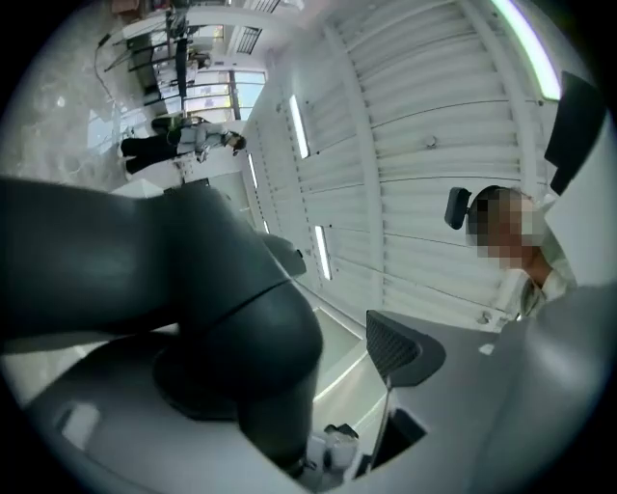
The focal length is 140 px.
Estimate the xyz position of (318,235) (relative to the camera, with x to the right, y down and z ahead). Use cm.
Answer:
(20.9, -17.2, 269.7)

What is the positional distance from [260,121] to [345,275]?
4.864 m

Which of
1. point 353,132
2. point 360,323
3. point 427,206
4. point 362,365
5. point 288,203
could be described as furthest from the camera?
point 288,203

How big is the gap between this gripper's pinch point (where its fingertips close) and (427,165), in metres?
1.859

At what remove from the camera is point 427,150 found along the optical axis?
1087 millimetres

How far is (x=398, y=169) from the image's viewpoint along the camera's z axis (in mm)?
1431

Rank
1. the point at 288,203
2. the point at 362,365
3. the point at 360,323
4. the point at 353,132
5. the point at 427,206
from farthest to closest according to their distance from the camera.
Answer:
the point at 288,203 > the point at 360,323 > the point at 362,365 > the point at 353,132 > the point at 427,206

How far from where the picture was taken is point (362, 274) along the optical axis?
8.372 ft

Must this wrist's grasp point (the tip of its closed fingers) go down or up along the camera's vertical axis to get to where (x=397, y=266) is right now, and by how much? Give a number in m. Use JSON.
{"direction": "down", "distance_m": 0.263}

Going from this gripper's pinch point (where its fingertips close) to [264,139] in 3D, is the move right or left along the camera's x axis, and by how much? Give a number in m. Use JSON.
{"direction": "left", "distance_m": 1.273}

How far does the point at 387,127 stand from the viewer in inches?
51.44

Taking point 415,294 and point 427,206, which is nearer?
point 427,206

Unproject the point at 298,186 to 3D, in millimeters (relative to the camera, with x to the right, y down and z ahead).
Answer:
(-206, -1338, 3195)

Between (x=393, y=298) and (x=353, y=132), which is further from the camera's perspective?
(x=393, y=298)

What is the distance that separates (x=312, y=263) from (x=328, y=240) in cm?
104.6

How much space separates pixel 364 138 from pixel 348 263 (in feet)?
6.975

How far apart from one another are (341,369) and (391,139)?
3592 mm

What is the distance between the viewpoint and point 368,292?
2.572 metres

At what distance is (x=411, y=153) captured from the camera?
48.88 inches

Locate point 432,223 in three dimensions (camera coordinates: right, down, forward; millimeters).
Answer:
(1414, -247, 1345)

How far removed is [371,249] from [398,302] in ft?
3.352

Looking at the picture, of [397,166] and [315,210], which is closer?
[397,166]

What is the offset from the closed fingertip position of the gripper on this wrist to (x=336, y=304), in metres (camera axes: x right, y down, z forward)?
(0.744, 1.459, 3.412)

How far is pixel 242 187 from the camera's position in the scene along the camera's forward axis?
5579 millimetres

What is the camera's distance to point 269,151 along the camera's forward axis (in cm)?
373.6

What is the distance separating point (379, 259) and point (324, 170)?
176.2cm

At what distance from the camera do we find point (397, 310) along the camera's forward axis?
2.133 metres
